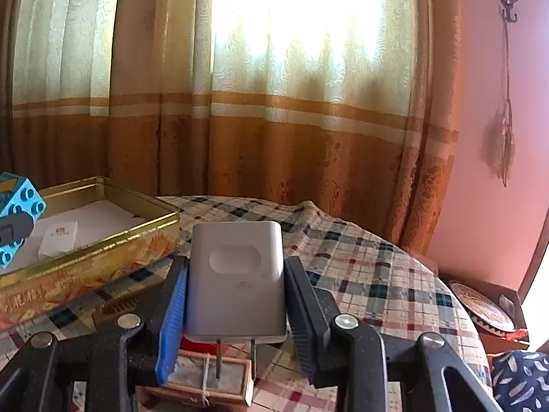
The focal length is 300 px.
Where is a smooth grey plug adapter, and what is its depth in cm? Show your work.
Location: (237, 280)
Edges: (189, 282), (283, 281)
Apparent span = sqrt((283 - 189)**2 + (282 - 281)**2) = 94 px
Physical span ~ 3.4 cm
Distance = focal length * physical span / apparent span = 300 * 3.4 / 94 = 10.9 cm
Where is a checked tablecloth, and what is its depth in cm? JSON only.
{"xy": [377, 280], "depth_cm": 30.6}
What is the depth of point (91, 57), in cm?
95.6
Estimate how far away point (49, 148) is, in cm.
109.8
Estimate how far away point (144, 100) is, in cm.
81.3
